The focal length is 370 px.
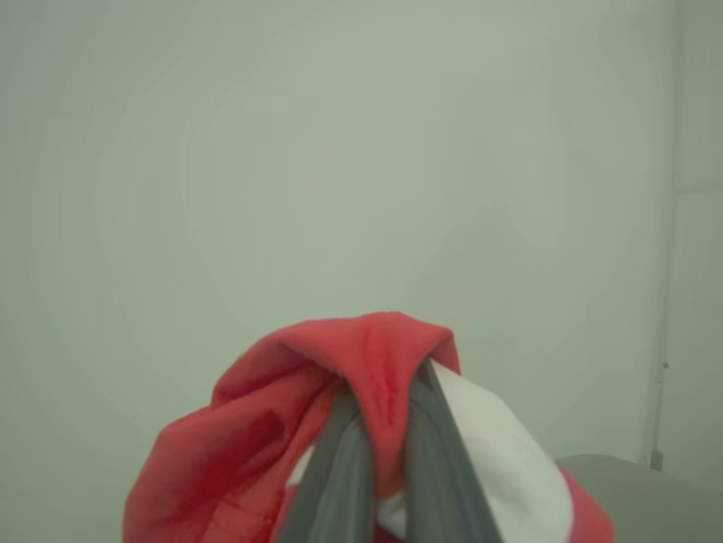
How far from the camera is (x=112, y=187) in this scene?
63.8 centimetres

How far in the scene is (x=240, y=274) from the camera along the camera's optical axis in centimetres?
71.4

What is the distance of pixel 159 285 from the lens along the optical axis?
663mm

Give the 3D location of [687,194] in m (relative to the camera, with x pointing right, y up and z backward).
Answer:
(0.900, 0.214, -0.967)

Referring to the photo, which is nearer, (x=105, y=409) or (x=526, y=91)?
(x=105, y=409)

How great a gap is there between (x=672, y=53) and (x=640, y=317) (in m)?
0.763

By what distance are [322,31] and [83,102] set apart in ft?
1.445

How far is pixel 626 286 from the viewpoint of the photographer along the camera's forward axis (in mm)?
1047

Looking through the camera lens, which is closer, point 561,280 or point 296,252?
point 296,252

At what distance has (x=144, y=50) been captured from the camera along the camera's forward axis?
2.143ft

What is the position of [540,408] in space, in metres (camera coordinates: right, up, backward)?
(0.516, -0.395, -1.012)

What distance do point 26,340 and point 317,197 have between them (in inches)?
21.06

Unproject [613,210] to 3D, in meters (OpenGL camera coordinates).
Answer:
(0.714, 0.173, -1.018)

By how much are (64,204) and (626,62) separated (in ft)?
4.428

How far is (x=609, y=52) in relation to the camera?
0.987m

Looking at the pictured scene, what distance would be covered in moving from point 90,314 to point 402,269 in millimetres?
585

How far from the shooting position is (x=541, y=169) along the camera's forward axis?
3.262 ft

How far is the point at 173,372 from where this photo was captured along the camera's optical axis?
668 millimetres

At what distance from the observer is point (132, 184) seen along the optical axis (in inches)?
25.58

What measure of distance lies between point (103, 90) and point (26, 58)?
4.26 inches
